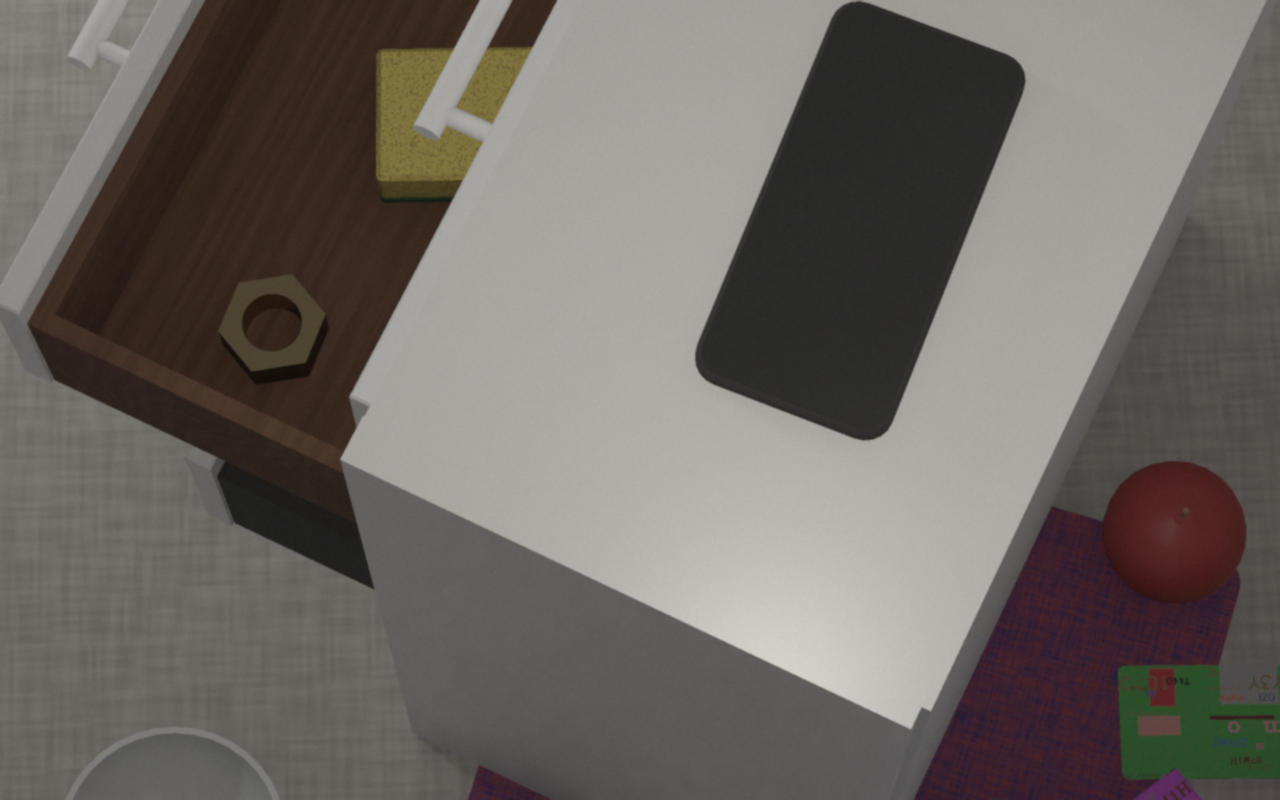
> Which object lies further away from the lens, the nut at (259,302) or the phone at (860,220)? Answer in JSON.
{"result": "nut"}
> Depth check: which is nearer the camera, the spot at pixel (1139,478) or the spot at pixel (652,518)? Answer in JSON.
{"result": "spot at pixel (652,518)"}
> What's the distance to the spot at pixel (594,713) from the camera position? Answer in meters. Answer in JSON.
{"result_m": 1.63}
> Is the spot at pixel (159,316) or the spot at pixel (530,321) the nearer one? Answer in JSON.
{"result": "spot at pixel (530,321)"}
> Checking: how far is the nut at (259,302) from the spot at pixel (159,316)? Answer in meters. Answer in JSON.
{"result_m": 0.04}
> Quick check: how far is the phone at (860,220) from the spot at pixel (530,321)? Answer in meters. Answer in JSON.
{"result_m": 0.12}
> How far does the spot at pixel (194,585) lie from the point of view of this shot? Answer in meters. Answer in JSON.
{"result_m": 1.90}
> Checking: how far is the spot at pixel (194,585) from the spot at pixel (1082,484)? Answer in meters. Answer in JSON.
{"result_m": 0.42}
